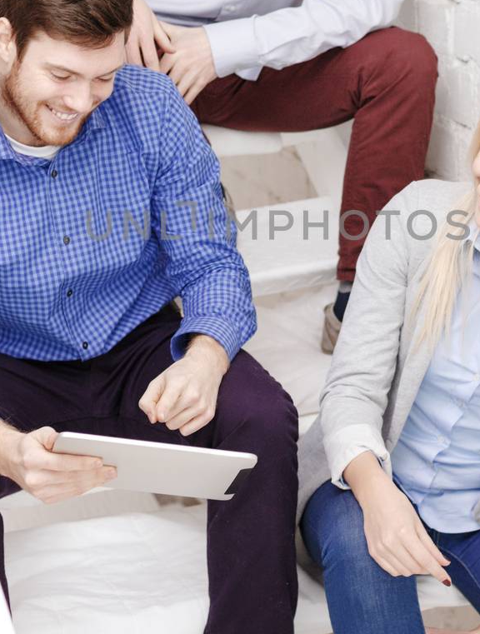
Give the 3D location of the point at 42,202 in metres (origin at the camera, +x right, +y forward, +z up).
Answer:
(-0.26, 1.83, 0.15)

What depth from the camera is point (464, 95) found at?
2178 millimetres

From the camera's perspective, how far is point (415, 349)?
1789mm

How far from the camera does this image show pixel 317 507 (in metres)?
1.85

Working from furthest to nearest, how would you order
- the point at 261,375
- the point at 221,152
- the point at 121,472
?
the point at 221,152 → the point at 261,375 → the point at 121,472

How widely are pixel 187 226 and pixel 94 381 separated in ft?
0.81

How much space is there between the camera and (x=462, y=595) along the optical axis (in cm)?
191

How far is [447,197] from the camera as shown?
1796 mm

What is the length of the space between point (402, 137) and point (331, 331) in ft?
1.12

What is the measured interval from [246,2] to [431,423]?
0.83 m

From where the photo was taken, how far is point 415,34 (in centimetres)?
219

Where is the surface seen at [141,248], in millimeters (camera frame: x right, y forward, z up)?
(-136, 1917, 94)

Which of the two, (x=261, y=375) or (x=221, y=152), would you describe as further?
(x=221, y=152)

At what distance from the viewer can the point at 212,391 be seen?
1796 mm

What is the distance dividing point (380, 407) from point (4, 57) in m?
0.66

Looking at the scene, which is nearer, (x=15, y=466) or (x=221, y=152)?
(x=15, y=466)

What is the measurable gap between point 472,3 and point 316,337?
2.06 feet

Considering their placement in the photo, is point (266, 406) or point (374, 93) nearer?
point (266, 406)

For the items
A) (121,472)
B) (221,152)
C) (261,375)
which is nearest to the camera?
(121,472)

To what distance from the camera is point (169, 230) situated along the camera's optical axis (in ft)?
6.30

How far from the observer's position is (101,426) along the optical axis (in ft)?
6.27

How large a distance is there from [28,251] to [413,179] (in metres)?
0.69

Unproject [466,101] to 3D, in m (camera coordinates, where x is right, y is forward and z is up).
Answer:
(0.36, 2.17, 0.34)
